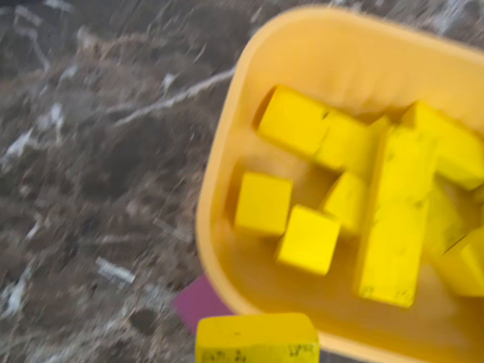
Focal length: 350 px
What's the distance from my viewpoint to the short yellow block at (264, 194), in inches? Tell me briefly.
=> Measured from the camera, the short yellow block at (264, 194) is 7.9 in away.
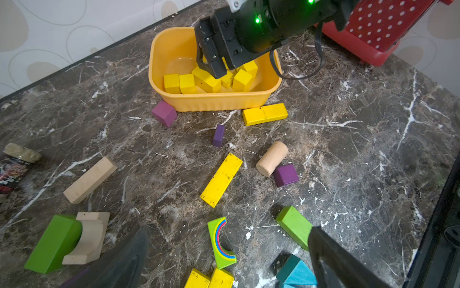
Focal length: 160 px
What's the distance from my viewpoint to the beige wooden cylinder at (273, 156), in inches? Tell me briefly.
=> Measured from the camera, the beige wooden cylinder at (273, 156) is 11.1 in away.
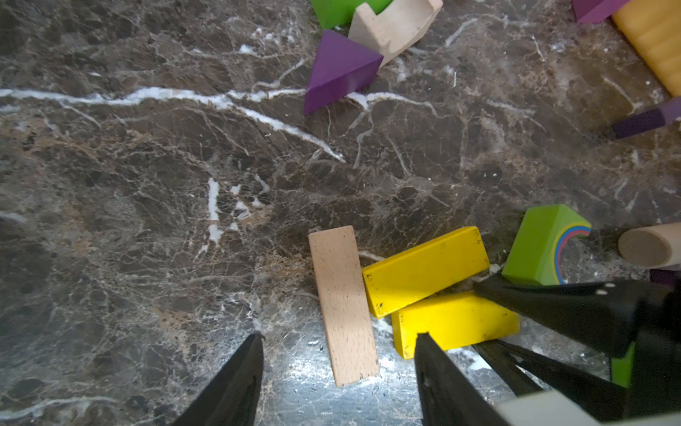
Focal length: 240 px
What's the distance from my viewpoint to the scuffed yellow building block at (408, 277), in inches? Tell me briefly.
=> Measured from the camera, the scuffed yellow building block at (408, 277) is 6.2 in away.
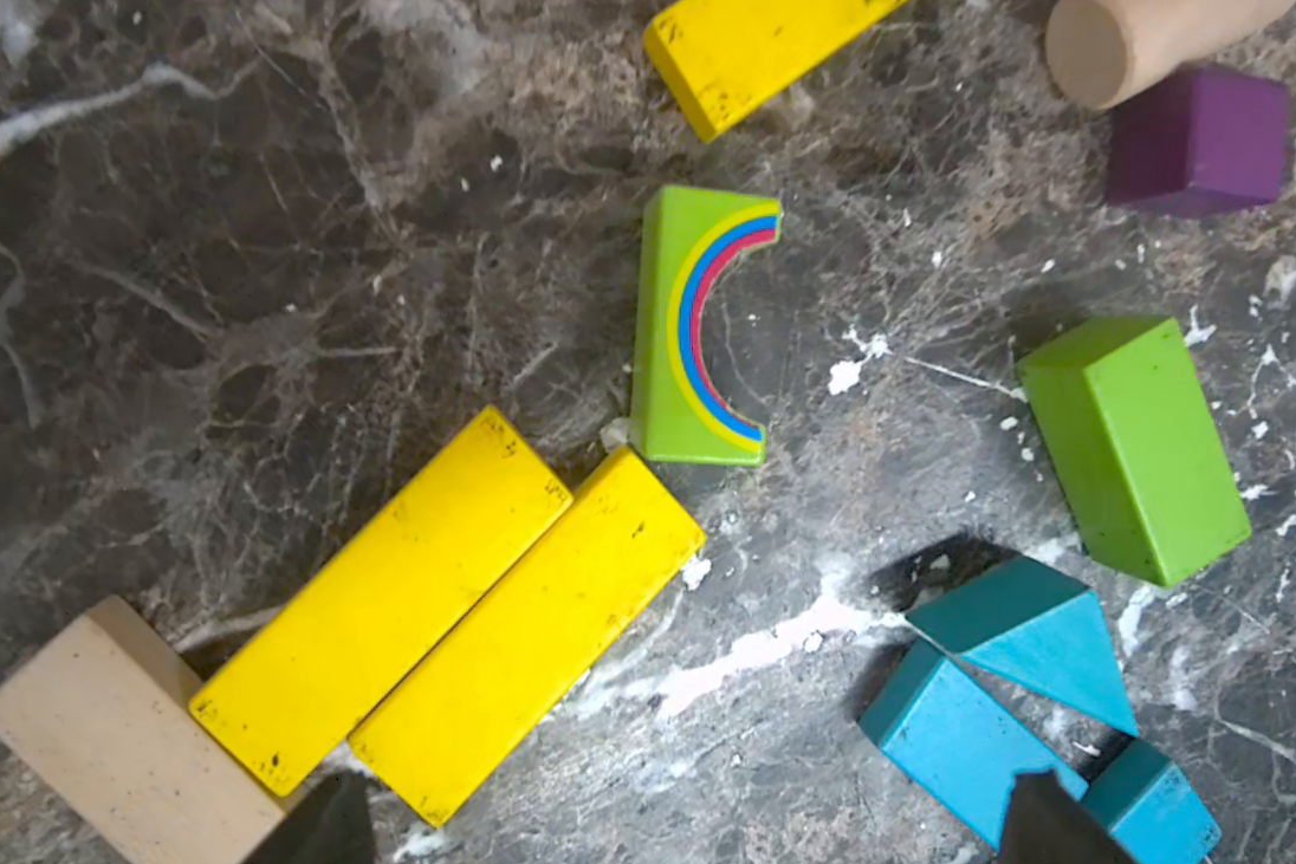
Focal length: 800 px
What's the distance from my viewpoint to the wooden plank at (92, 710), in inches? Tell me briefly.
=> Measured from the camera, the wooden plank at (92, 710) is 6.7 in away.
